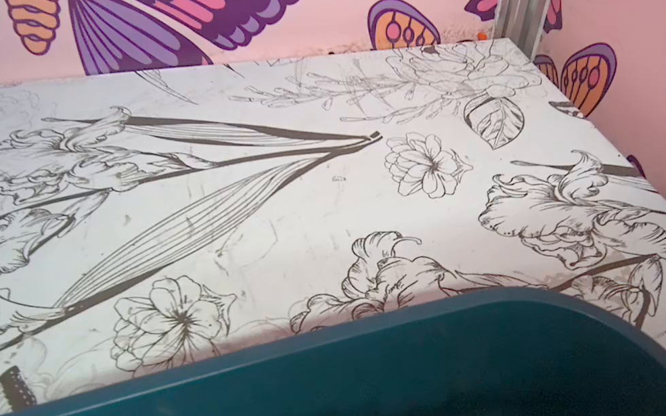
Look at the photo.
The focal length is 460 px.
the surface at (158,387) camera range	128 mm.
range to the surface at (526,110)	367 mm.
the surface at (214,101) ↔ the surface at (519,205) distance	240 mm.
